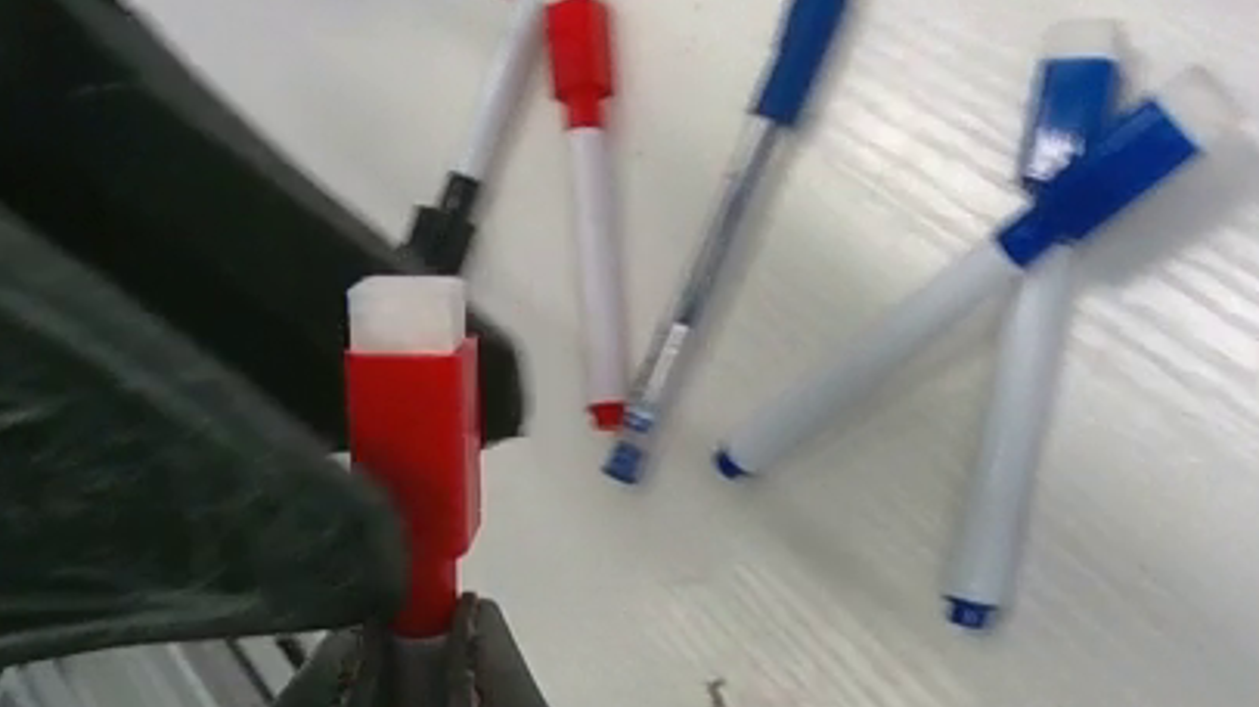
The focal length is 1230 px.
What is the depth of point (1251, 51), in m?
0.208
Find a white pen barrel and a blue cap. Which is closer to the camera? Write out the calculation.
White pen barrel: at (981, 274), depth ≈ 22.1 cm
Blue cap: at (1189, 113), depth ≈ 19.3 cm
Depths: 19.3 < 22.1
Closer: blue cap
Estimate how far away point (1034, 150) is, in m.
0.219
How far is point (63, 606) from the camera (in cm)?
12.2
